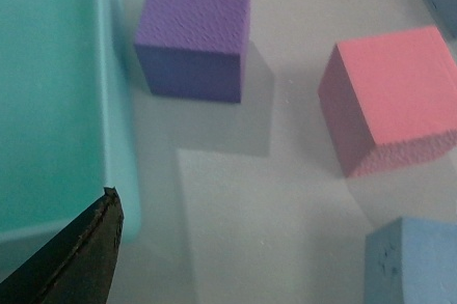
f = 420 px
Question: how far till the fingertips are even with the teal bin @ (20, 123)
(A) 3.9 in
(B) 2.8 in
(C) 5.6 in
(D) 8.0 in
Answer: (C) 5.6 in

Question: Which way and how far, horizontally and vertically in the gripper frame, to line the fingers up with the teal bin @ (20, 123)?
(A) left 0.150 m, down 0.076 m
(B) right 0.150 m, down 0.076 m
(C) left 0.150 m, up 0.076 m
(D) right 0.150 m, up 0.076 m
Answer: (A) left 0.150 m, down 0.076 m

